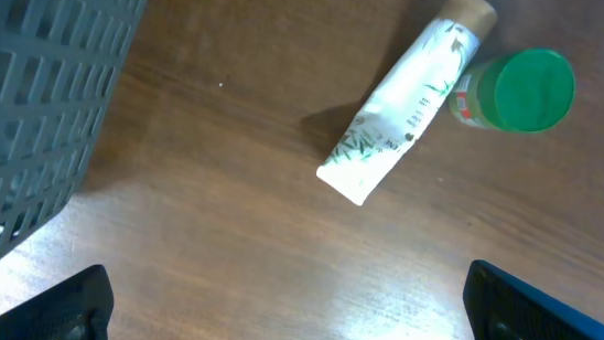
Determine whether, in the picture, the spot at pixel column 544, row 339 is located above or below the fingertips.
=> below
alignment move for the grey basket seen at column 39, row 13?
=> 0.125 meters to the left, 0.058 meters up
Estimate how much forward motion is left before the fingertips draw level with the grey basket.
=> 0.119 meters
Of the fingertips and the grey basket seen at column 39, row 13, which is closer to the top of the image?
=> the grey basket seen at column 39, row 13
